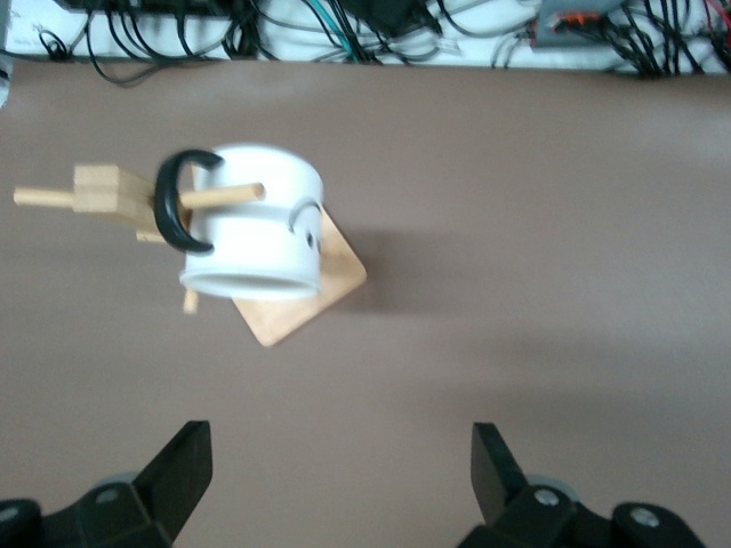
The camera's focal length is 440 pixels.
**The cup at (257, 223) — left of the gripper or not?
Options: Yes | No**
Yes

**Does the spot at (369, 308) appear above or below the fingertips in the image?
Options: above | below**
above

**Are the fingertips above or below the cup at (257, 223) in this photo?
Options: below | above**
below

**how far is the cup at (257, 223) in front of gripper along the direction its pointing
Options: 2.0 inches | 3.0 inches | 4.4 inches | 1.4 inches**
4.4 inches

